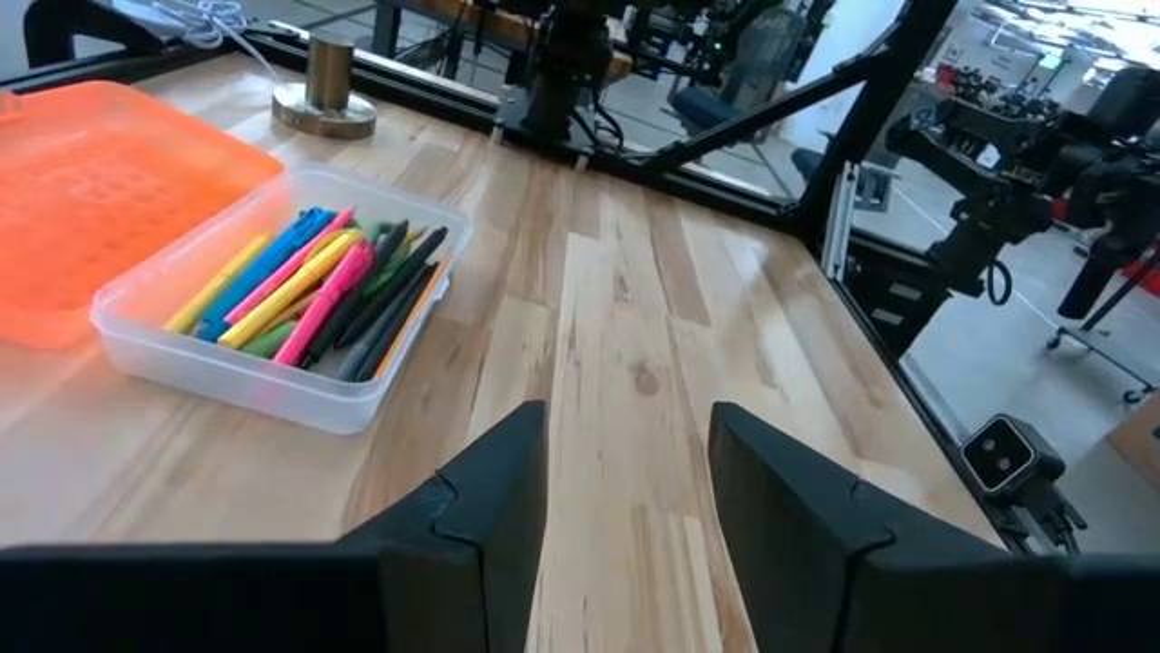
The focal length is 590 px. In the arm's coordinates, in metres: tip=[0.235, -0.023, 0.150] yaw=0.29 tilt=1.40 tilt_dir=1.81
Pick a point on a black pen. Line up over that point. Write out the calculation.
Black pen: at (412, 265)
Going straight down, the gripper lands: below the picture
Error right in the picture ≈ -0.094 m
Error up in the picture ≈ 0.275 m
Picture right, in the arm's axes = (cos(yaw), sin(yaw)) = (cos(0.29), sin(0.29)) = (0.958, 0.286)
Picture up, in the arm's axes = (-sin(yaw), cos(yaw)) = (-0.286, 0.958)
Move = error right × picture right + error up × picture up = -0.094 × (0.958, 0.286) + 0.275 × (-0.286, 0.958) = (-0.169, 0.237) m
New position = tip + move = (0.235, -0.023) + (-0.169, 0.237) = (0.066, 0.214) m
Distance to move = √((-0.169)² + 0.237²) = 0.291 m
Lined up to begin with (within 0.02 m)? 0.291 ≥ 0.02, so no
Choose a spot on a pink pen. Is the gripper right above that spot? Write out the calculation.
Pink pen: at (283, 272)
Going straight down, the gripper lands: below the picture
Error right in the picture ≈ -0.158 m
Error up in the picture ≈ 0.227 m
Picture right, in the arm's axes = (cos(yaw), sin(yaw)) = (cos(0.29), sin(0.29)) = (0.958, 0.286)
Picture up, in the arm's axes = (-sin(yaw), cos(yaw)) = (-0.286, 0.958)
Move = error right × picture right + error up × picture up = -0.158 × (0.958, 0.286) + 0.227 × (-0.286, 0.958) = (-0.216, 0.172) m
New position = tip + move = (0.235, -0.023) + (-0.216, 0.172) = (0.019, 0.149) m
Distance to move = √((-0.216)² + 0.172²) = 0.276 m
Lined up (within 0.02 m)? 0.276 ≥ 0.02, so no
